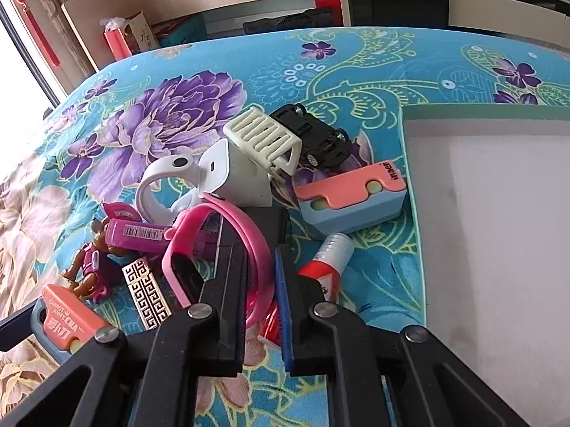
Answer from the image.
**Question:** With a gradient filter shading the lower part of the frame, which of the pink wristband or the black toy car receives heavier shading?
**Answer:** the pink wristband

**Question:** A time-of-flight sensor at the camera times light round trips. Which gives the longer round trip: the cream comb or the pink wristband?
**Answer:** the cream comb

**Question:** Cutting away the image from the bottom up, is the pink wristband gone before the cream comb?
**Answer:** yes

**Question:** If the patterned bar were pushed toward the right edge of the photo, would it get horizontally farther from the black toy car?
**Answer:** no

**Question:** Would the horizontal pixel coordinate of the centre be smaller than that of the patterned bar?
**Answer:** no

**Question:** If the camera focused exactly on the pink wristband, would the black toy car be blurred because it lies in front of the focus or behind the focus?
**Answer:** behind the focus

